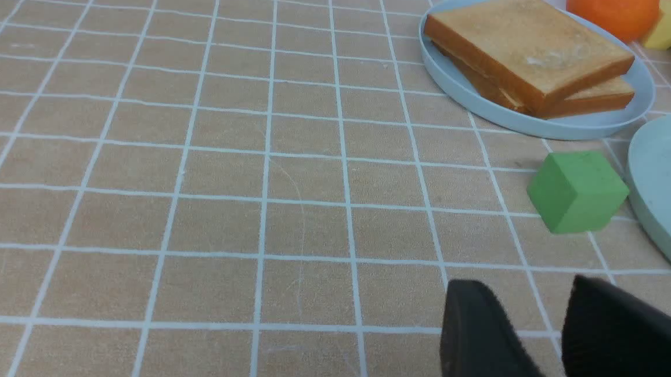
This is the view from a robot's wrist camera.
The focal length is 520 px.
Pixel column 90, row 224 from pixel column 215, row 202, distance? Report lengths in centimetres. about 6.1 cm
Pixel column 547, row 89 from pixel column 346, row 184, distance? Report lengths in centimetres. about 15.3 cm
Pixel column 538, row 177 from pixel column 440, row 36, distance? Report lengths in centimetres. about 14.2 cm
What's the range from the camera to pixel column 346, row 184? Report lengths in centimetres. about 30.4 cm
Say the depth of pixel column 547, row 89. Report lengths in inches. about 13.7 in
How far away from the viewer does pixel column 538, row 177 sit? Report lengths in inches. about 12.3 in
